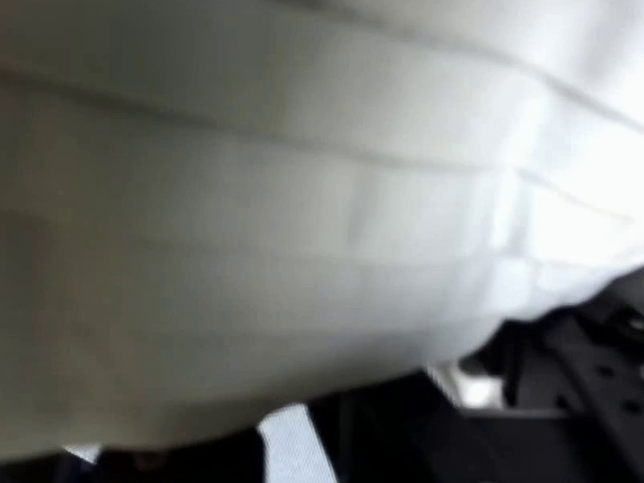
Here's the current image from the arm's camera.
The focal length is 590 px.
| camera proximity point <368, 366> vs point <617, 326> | point <368, 366> |
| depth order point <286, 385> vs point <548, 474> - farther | point <286, 385> |
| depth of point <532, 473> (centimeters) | 8 |
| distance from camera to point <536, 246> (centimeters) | 11 |
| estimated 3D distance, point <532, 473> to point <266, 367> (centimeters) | 4 |
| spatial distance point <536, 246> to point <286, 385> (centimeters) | 5 |
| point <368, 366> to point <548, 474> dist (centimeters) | 3 |
